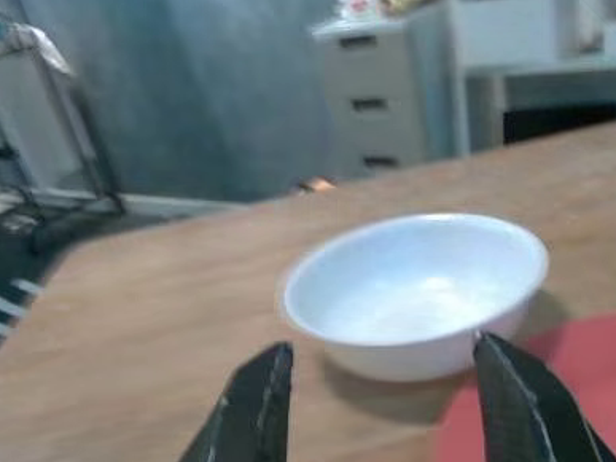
The nearer to the camera, of the point at (110, 257) and the point at (592, 198), is the point at (592, 198).
As far as I can tell, the point at (263, 451) is 8 cm from the camera.
The point at (166, 297) lies at roughly 55 cm from the camera.
The distance between the lens and the point at (417, 193) is 63 cm.
The point at (167, 305) appears at a camera distance of 53 cm.
